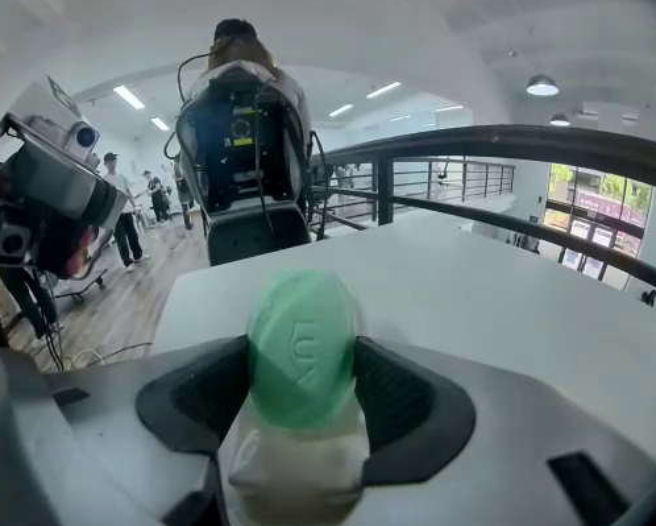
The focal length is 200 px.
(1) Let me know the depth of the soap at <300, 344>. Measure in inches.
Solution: 3.5 inches
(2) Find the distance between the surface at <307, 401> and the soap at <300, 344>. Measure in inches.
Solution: 1.2 inches
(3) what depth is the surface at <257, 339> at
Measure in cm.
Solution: 9.0 centimetres
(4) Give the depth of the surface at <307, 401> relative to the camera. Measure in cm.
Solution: 8.9 centimetres
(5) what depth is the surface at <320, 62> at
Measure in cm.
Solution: 172.5 centimetres
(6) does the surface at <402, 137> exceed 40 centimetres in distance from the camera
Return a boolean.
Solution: True
